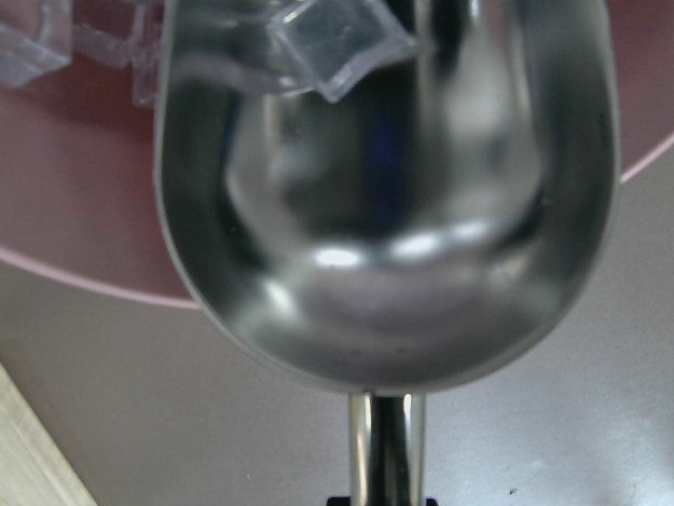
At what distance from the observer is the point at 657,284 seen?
0.269 metres

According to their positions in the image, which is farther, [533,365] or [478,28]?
[533,365]

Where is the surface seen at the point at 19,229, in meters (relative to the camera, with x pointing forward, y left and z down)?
(0.106, 0.067, -0.005)

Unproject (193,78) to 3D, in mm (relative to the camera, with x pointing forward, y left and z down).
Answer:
(107, 31, -38)

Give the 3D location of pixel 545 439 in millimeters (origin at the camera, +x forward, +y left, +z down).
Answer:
(332, -139, 125)

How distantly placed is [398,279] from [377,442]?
36 mm

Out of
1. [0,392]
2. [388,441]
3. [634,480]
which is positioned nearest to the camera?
[388,441]

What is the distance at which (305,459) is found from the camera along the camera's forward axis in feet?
1.006

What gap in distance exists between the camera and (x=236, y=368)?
10.19 inches

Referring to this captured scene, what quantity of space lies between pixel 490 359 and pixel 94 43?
12.5 centimetres

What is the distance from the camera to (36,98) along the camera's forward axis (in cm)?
12.3

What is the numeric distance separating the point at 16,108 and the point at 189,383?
175 mm

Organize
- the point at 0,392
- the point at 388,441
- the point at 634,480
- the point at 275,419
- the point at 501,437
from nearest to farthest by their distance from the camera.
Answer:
the point at 388,441 → the point at 0,392 → the point at 275,419 → the point at 501,437 → the point at 634,480

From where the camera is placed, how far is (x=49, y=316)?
0.740 feet

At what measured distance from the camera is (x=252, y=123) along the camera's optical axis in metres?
0.119

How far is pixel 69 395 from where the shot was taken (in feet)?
0.828

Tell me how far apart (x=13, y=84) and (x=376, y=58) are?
0.288 ft

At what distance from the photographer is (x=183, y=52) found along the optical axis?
0.104 metres

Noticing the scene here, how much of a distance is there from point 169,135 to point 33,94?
0.047 metres

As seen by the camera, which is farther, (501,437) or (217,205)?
(501,437)

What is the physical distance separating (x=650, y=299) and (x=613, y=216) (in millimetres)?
205

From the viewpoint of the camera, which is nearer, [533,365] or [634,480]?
[533,365]

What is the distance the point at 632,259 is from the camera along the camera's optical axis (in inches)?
10.12
